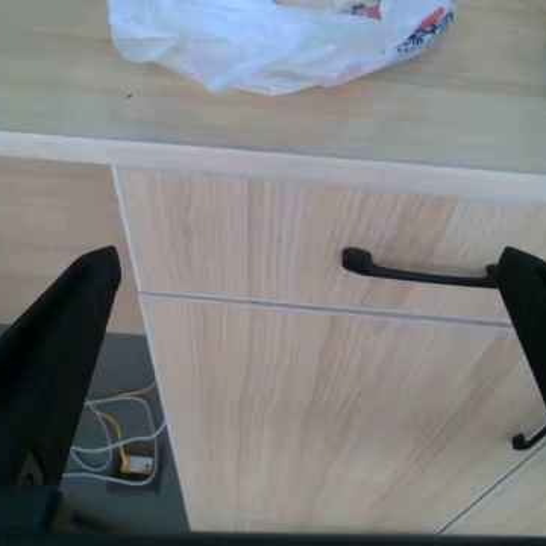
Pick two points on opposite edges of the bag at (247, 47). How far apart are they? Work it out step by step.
Real size ≈ 21.0 cm
Endpoints: (116, 47), (428, 47)
Size in the image = 428 − 116 = 312 px
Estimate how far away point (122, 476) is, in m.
1.081
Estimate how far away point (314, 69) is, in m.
0.313
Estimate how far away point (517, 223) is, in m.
0.321
